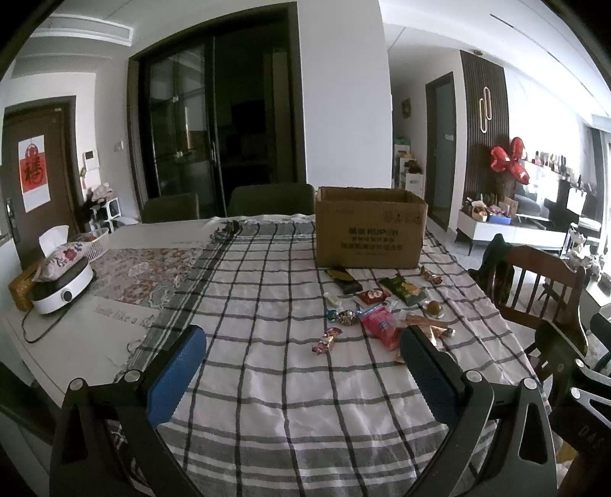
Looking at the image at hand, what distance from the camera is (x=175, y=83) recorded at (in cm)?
131.7

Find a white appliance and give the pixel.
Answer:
(63, 289)

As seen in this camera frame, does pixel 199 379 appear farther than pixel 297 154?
No

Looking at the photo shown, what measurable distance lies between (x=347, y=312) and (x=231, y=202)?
2.599 ft

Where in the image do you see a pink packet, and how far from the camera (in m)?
[379,323], 0.318 m

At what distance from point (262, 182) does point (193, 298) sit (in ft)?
4.97

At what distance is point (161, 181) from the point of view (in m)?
1.75

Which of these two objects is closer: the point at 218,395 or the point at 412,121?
the point at 218,395

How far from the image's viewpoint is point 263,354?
30.7 cm

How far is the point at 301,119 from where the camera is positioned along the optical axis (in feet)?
4.43

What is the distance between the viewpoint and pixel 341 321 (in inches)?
13.94

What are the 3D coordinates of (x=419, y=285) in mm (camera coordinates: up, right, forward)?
(-51, 235, 433)

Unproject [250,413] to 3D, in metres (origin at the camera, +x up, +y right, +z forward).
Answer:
(-0.175, -0.060, 0.222)

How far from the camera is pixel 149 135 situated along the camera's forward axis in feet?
5.01

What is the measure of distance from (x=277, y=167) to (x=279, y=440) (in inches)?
69.34

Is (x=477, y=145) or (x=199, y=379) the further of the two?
(x=477, y=145)

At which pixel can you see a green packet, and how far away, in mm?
(402, 289), 406 mm

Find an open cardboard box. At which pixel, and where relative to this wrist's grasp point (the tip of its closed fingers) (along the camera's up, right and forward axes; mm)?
(369, 229), offset (95, 133, 325)

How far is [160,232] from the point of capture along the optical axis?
0.83m

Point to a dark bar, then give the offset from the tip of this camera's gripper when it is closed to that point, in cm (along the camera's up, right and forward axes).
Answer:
[346,279], offset (-0.3, 8.4, 31.9)

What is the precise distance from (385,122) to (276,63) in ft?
3.06

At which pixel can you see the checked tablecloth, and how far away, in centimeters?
[267,375], 27.5 centimeters

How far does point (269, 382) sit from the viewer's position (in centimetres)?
26.4
